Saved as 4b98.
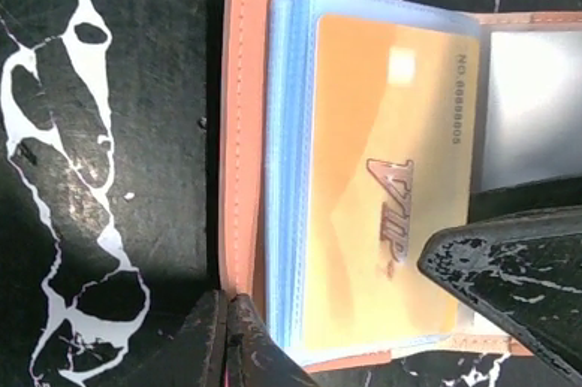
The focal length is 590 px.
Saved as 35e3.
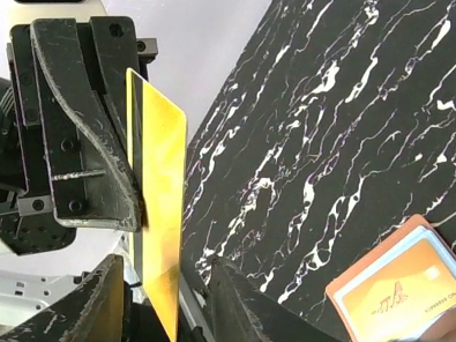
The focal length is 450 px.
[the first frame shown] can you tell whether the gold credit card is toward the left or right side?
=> right
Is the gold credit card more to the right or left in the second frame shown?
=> right
